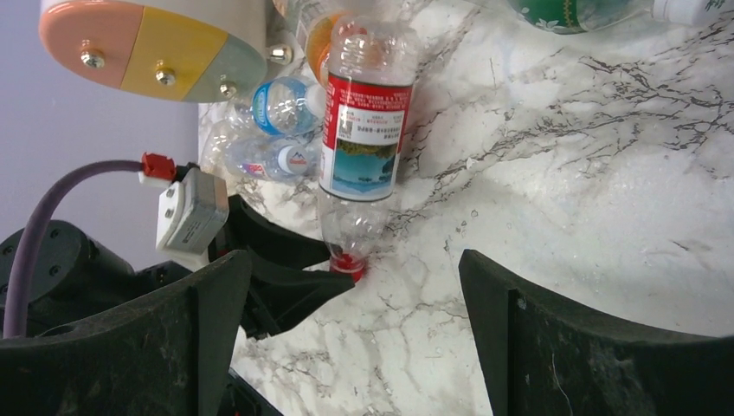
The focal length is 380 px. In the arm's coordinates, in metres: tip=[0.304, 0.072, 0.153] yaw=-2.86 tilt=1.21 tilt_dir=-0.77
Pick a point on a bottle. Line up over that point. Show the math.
Bottle: pixel (373, 62)
Where the gripper would land: (534, 248)
Error right in the image ≈ -0.071 m
Error up in the image ≈ 0.127 m
Image right, in the arm's axes = (cos(yaw), sin(yaw)) = (cos(-2.86), sin(-2.86)) = (-0.961, -0.278)
Image up, in the arm's axes = (-sin(yaw), cos(yaw)) = (0.278, -0.961)
Move = error right × image right + error up × image up = -0.071 × (-0.961, -0.278) + 0.127 × (0.278, -0.961) = (0.104, -0.102) m
Goal = tip + move = (0.304, 0.072) + (0.104, -0.102) = (0.408, -0.030) m
Distance to move = √(0.104² + (-0.102)²) = 0.146 m
Lined up to begin with (within 0.02 m)? 0.146 ≥ 0.02, so no
